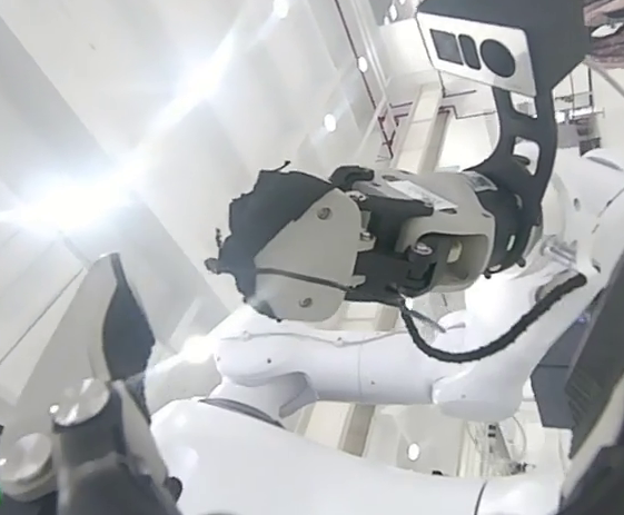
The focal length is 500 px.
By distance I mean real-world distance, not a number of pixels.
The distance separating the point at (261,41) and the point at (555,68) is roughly 607 cm.
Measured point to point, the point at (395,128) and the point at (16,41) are 484 cm apart.
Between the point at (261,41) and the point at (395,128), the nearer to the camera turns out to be the point at (261,41).
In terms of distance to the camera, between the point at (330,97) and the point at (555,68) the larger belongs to the point at (330,97).
